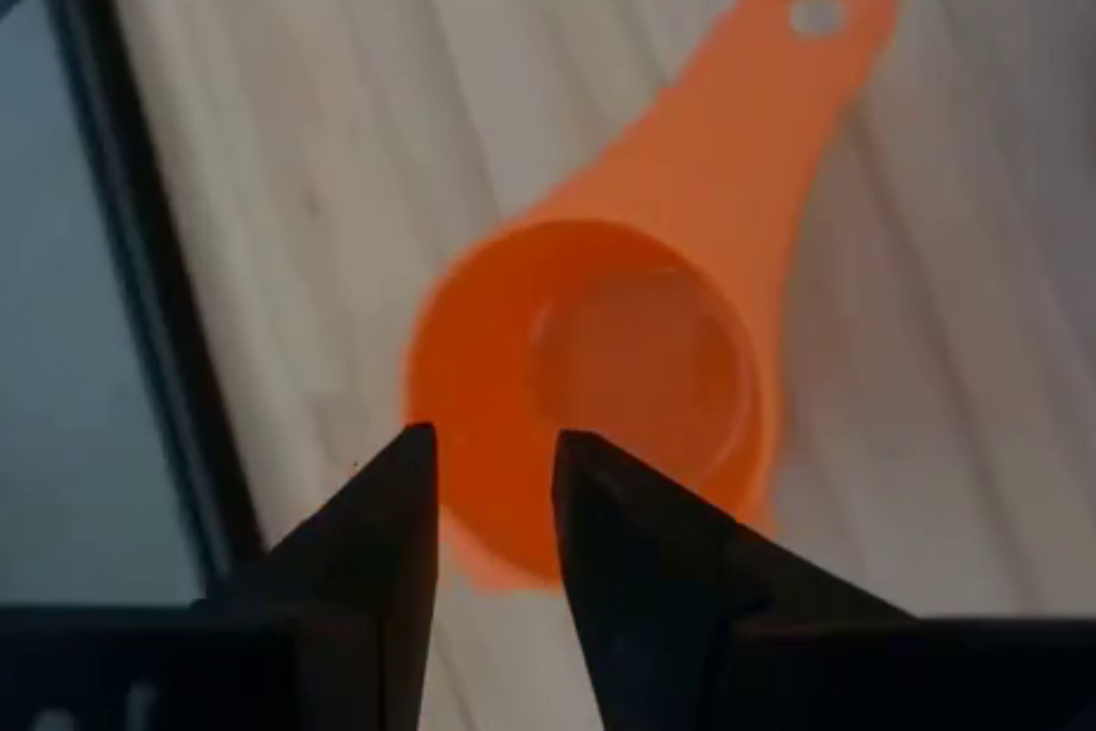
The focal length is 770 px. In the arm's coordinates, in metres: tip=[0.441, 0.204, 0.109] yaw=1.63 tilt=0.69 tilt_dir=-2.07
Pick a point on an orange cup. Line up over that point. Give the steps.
Orange cup: pixel (609, 410)
Where the gripper would land: (718, 401)
Error right in the image ≈ -0.029 m
Error up in the image ≈ -0.003 m
Image right, in the arm's axes = (cos(yaw), sin(yaw)) = (cos(1.63), sin(1.63)) = (-0.059, 0.998)
Image up, in the arm's axes = (-sin(yaw), cos(yaw)) = (-0.998, -0.059)
Move = error right × image right + error up × image up = -0.029 × (-0.059, 0.998) + (-0.003) × (-0.998, -0.059) = (0.005, -0.029) m
New position = tip + move = (0.441, 0.204) + (0.005, -0.029) = (0.446, 0.175) m
Length of the move = √(0.005² + (-0.029)²) = 0.029 m
Lined up before the move (within 0.02 m)? 0.029 ≥ 0.02, so no
